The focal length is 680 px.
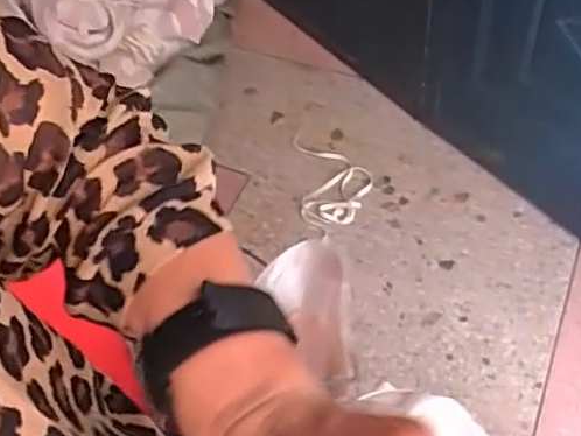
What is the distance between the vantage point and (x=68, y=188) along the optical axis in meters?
0.314

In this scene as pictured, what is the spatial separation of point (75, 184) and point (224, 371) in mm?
111

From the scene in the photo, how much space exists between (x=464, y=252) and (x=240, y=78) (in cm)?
54.6

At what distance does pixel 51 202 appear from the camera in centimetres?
31.4

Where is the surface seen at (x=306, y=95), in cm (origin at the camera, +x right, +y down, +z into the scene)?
(3.1, -23.3, 125.9)

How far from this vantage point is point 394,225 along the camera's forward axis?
109.1 centimetres

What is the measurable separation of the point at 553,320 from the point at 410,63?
0.468 metres

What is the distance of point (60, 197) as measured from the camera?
315mm

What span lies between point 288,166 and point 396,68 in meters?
0.253

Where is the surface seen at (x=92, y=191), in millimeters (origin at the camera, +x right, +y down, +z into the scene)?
(-90, -13, 316)

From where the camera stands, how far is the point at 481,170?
113.5 centimetres

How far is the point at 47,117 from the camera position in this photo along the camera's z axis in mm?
294

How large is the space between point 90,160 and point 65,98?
1.21 inches

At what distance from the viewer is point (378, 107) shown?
1.250m

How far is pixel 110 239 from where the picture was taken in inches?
11.87

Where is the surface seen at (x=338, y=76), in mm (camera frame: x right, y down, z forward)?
(95, -277, 1296)

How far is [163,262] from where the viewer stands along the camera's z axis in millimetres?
295

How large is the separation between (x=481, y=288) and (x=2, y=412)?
87.8 cm
